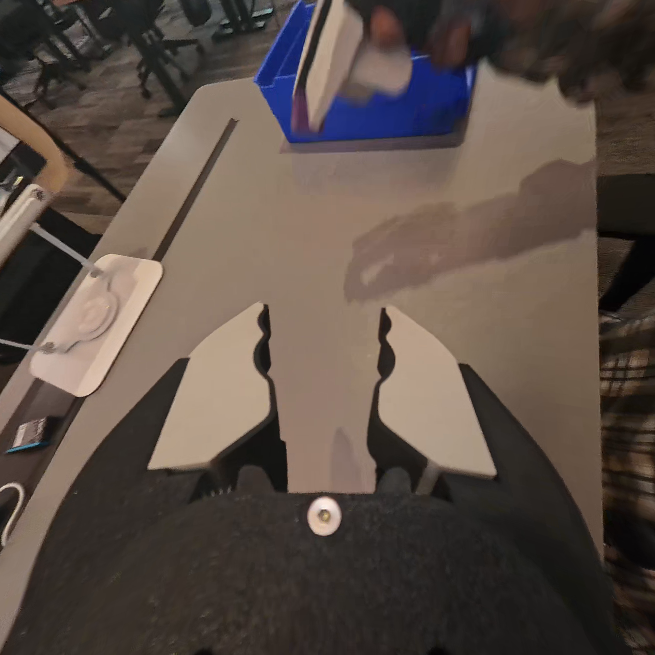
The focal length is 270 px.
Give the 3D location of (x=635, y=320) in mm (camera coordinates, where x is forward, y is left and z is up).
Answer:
(320, -359, 8)

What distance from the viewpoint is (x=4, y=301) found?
881 millimetres

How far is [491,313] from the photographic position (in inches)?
11.37

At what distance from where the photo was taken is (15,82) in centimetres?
347.7

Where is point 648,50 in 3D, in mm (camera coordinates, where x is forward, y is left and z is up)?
(196, -228, 197)

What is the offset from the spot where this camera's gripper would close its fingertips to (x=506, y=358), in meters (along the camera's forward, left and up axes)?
(0.125, -0.176, -0.040)

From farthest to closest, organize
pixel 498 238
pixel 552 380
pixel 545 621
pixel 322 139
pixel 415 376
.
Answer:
pixel 322 139 > pixel 498 238 > pixel 552 380 > pixel 415 376 > pixel 545 621

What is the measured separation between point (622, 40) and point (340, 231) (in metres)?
0.277

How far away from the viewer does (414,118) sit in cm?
38.5

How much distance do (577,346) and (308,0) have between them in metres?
3.573

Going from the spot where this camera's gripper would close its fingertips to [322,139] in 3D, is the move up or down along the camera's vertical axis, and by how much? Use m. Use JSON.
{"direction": "up", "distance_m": 0.304}

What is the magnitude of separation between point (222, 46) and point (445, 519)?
357.4 centimetres

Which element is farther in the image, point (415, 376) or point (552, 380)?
point (552, 380)

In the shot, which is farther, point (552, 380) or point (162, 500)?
point (552, 380)

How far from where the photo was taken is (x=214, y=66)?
2.300 meters

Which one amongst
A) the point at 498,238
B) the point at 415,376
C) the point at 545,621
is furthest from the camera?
the point at 498,238

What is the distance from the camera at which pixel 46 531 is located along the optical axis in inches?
12.81

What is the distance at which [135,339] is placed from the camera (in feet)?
1.327

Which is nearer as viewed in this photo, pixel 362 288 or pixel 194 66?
pixel 362 288

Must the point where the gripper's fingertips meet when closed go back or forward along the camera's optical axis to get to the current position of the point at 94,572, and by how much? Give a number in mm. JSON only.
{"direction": "back", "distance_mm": 98}

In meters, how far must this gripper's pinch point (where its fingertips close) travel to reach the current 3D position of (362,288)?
0.204

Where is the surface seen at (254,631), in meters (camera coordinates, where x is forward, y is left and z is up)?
(0.038, 0.010, -0.042)

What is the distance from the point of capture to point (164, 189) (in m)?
0.530

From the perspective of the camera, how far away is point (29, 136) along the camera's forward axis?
0.313 meters

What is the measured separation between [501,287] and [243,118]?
582 millimetres

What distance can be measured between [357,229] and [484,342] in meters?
0.214

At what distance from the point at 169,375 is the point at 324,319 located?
0.847ft
